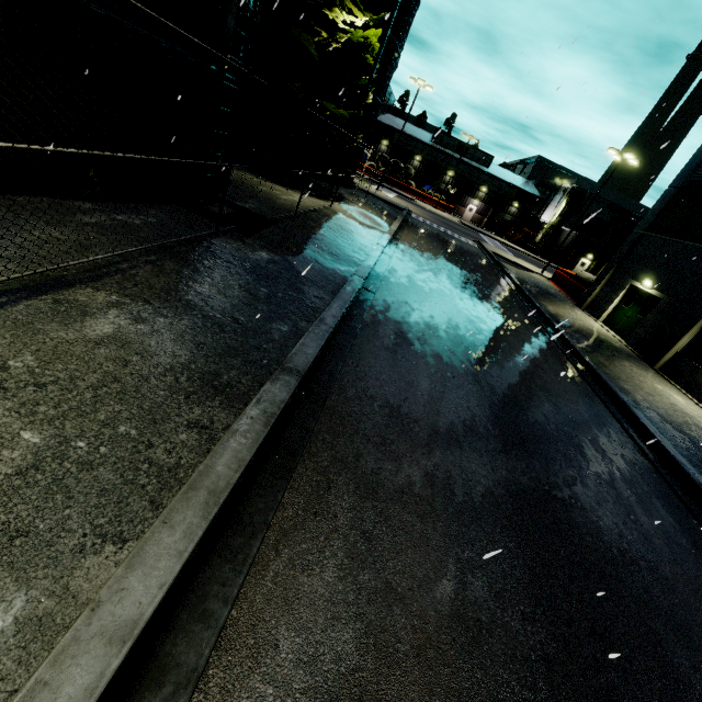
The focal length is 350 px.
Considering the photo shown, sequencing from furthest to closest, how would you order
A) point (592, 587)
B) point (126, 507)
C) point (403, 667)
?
point (592, 587) → point (126, 507) → point (403, 667)

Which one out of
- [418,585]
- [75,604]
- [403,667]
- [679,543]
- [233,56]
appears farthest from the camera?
[233,56]

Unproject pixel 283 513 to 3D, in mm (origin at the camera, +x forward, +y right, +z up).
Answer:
(3133, -602, -1454)

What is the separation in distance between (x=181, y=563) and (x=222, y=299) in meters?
4.35

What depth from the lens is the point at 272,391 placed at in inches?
157

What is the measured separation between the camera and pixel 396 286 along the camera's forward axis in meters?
10.5

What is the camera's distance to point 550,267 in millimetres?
47438

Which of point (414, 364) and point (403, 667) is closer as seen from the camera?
point (403, 667)

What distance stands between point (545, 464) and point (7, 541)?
628 cm

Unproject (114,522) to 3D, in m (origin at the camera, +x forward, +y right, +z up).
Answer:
(2.72, -1.83, -1.33)

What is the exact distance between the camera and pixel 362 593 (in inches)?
111

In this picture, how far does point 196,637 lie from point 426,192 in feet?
199

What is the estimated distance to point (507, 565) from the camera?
3631 mm

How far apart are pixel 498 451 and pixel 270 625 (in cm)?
405

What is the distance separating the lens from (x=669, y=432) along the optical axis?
32.0 feet

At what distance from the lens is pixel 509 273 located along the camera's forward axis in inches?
847

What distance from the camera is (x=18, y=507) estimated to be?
2.51 metres

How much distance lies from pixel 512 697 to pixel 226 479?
273 centimetres

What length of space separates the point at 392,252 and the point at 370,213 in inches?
319

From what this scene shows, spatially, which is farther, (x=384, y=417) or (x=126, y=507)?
(x=384, y=417)

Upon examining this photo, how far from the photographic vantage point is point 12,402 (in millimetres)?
2969

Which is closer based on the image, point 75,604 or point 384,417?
point 75,604

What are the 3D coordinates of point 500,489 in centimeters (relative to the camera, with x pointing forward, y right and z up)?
(460, 196, -182)
